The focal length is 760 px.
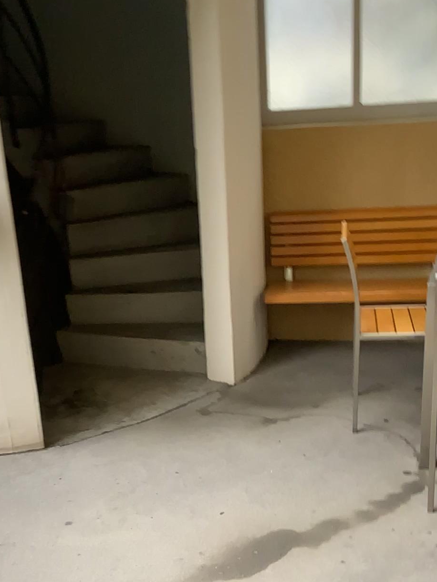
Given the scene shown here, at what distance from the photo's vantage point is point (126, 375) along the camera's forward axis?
408cm

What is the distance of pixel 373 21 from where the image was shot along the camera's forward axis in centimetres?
427

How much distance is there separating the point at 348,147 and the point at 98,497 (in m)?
2.47

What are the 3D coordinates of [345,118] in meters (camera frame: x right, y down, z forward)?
(0.70, -0.95, 4.30)

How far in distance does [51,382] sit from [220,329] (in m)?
0.97

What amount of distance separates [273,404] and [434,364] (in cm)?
100

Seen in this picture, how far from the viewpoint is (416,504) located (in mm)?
2631

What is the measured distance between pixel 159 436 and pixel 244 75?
1995 millimetres

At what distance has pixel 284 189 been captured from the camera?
437cm

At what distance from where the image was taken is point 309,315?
4.54 metres

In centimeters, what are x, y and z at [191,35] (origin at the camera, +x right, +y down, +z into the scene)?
(-12, -115, 353)

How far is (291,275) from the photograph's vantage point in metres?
4.34

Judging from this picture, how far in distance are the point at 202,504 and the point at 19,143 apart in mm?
2462

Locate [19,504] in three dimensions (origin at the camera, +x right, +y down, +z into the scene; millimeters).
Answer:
(-741, 796, 2768)

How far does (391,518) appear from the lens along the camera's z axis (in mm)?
2554

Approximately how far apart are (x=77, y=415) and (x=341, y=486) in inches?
55.3

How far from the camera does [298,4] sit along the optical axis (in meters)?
4.29

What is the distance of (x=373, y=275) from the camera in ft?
14.0
